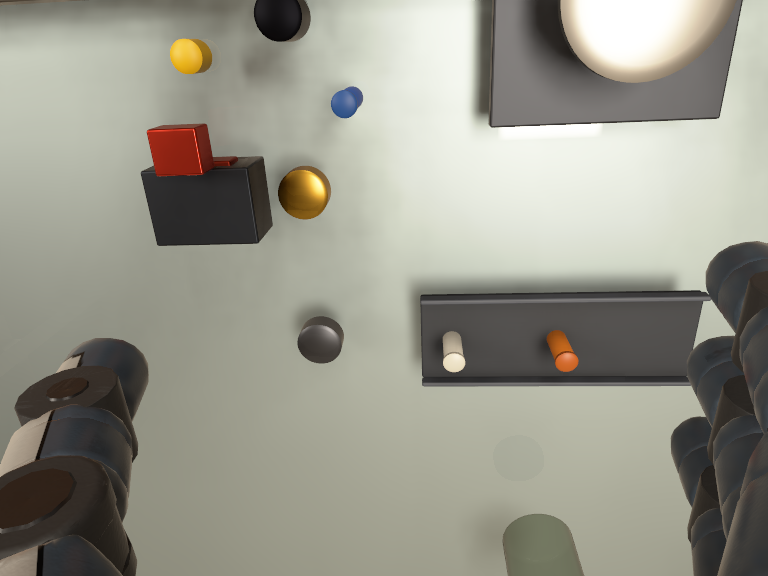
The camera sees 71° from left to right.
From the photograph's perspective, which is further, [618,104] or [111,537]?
[618,104]

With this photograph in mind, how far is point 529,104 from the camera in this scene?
434 mm

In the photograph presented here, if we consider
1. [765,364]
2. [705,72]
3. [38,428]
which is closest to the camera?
[765,364]

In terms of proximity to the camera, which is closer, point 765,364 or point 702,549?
point 765,364

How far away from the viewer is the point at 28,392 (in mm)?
114

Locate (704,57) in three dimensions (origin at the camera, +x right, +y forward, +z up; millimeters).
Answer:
(243, 412, 175)

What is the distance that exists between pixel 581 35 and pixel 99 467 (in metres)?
0.372

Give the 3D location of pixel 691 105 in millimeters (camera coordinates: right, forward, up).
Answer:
(242, 427, 143)

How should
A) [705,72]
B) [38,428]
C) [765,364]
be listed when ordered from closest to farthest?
[765,364] → [38,428] → [705,72]

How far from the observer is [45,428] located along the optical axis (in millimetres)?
102

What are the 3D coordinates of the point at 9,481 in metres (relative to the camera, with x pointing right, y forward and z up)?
(-0.061, 0.088, -0.031)

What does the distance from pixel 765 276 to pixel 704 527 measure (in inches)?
2.02

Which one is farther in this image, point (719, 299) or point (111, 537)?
point (719, 299)

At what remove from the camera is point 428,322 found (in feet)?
1.725

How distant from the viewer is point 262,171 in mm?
474

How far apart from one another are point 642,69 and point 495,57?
4.34 inches

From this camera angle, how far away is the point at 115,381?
0.382ft

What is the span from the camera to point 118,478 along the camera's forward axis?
0.323 feet

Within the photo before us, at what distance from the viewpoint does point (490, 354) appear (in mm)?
536

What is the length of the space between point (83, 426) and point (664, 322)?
20.38 inches

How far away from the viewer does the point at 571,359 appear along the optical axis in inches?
18.96

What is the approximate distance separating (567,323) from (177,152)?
373 mm
